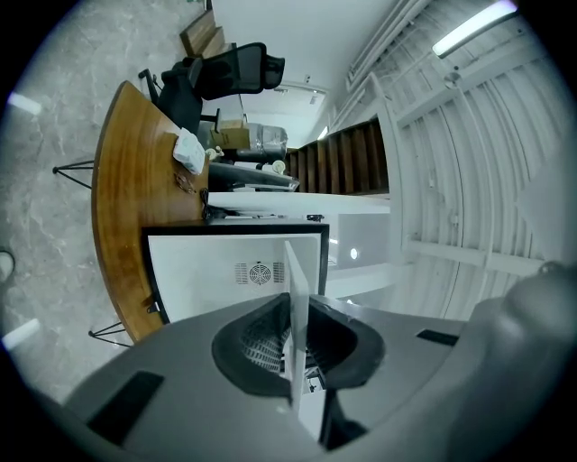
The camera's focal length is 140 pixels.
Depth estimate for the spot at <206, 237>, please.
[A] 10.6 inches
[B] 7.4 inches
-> [A] 10.6 inches
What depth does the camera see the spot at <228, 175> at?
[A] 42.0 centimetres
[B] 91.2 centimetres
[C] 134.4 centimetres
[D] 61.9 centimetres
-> [C] 134.4 centimetres
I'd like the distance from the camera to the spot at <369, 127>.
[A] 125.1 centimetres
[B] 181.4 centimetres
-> [B] 181.4 centimetres
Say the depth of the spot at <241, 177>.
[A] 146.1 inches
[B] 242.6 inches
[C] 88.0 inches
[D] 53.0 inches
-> [D] 53.0 inches
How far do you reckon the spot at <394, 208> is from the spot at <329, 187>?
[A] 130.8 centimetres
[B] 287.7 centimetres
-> [A] 130.8 centimetres
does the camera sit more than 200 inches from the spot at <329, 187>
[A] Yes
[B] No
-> [B] No
